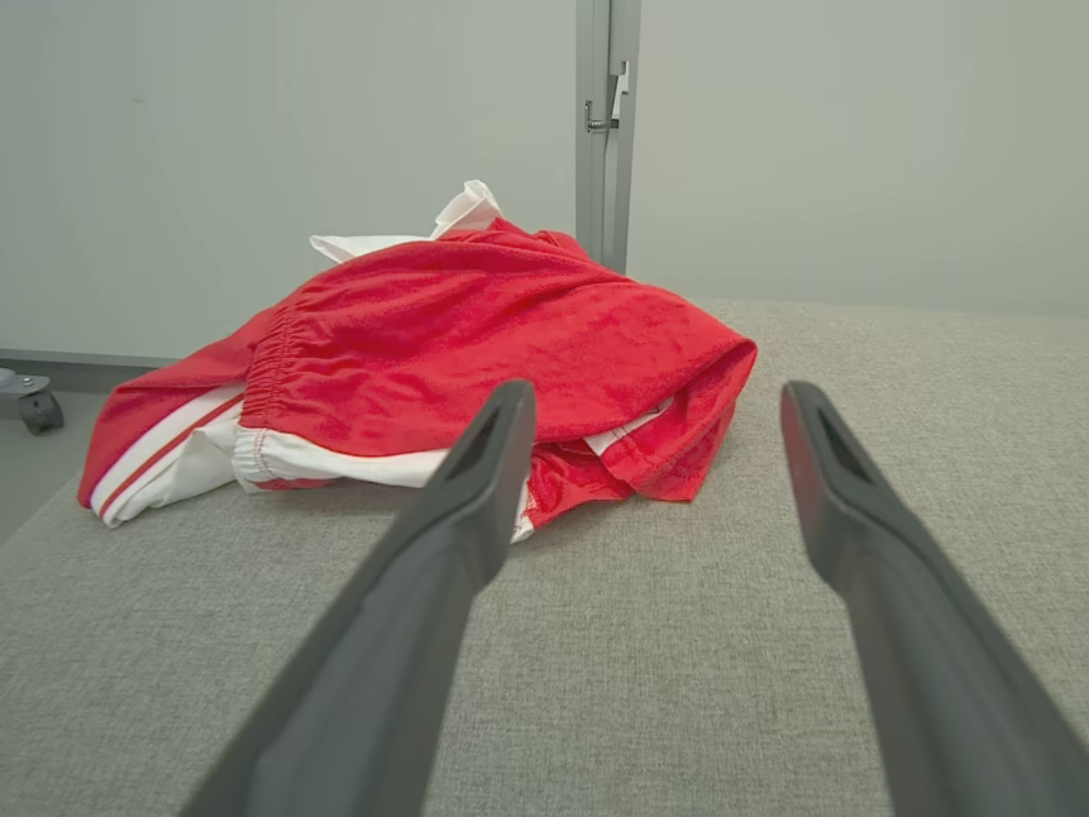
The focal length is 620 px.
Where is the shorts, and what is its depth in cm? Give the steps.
Pixel: (486, 323)
Edges: (198, 350), (750, 371)
Size in the image = √((750 − 198)² + (371 − 350)²) = 552 px
True size ≈ 25.7 cm
Distance = focal length × true size ÷ size in the image = 620 × 25.7 ÷ 552 = 28.9 cm
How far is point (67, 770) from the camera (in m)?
0.17
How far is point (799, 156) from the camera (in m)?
0.69
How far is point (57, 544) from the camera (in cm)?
24.6
